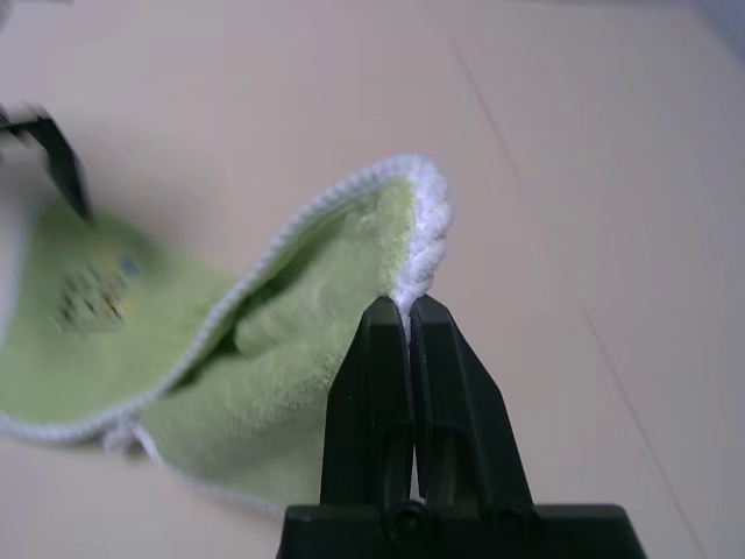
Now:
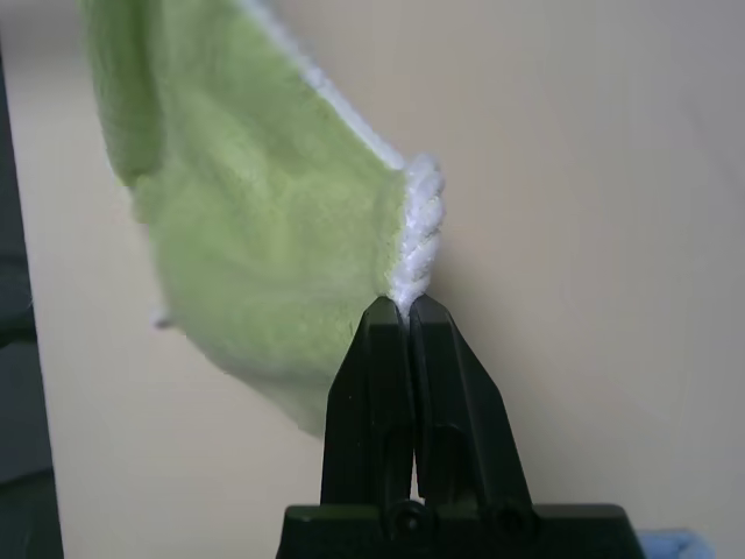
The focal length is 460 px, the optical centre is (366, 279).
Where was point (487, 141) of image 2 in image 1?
hidden
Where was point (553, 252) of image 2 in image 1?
hidden
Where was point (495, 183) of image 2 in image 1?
hidden
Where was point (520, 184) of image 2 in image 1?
hidden
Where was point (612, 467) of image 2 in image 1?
out of view
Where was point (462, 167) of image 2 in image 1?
hidden
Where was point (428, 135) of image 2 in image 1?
hidden
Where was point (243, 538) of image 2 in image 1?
out of view
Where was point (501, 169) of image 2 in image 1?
hidden
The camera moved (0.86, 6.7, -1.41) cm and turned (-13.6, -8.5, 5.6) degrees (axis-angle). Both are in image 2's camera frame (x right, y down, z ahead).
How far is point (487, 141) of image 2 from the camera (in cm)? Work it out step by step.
Same point in image 1: hidden, so can't triangulate
Depth by eye ~ 32.9 cm
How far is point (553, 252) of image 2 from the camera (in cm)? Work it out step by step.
Same point in image 1: hidden, so can't triangulate
Depth by eye ~ 31.7 cm
